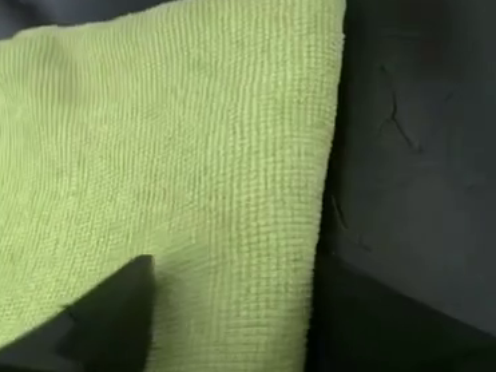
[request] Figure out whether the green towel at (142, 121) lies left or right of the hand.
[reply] Left.
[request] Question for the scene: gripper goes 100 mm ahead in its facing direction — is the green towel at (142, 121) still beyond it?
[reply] No.
